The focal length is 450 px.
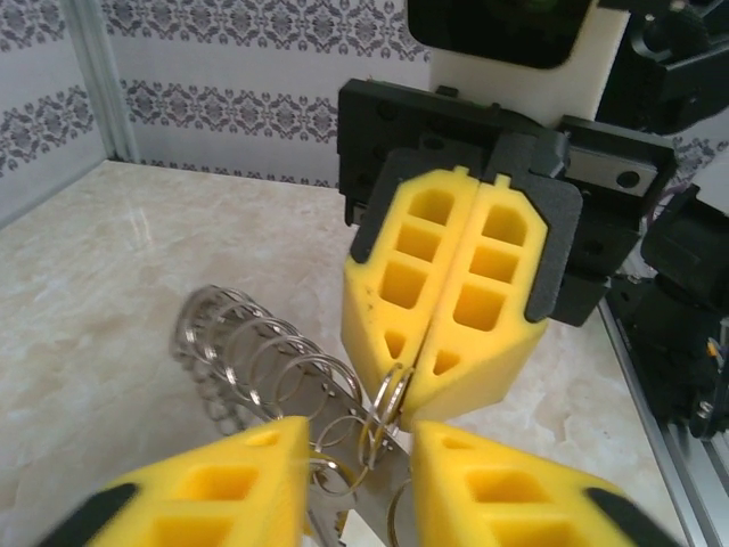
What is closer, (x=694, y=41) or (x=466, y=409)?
(x=466, y=409)

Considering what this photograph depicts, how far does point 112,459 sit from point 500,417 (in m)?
0.296

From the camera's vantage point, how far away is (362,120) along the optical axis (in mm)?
140

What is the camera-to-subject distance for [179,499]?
0.204 ft

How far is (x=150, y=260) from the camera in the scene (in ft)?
1.669

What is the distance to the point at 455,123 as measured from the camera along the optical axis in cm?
13.1

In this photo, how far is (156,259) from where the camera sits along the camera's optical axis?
0.511 meters

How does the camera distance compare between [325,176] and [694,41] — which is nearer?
[694,41]

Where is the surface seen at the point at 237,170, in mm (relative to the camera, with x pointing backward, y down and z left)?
(-772, -184, 206)

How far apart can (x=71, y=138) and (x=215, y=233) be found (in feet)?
1.083

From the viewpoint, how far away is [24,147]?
0.606 meters

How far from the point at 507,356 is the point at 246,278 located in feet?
1.371

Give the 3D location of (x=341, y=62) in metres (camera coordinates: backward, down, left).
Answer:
(-0.640, -0.308, 0.023)

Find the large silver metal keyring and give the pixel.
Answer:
(245, 348)

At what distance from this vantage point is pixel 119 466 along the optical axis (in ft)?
1.033

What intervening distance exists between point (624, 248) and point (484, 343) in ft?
0.242

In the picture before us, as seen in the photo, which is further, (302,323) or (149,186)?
(149,186)

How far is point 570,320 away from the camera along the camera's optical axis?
16.3 centimetres
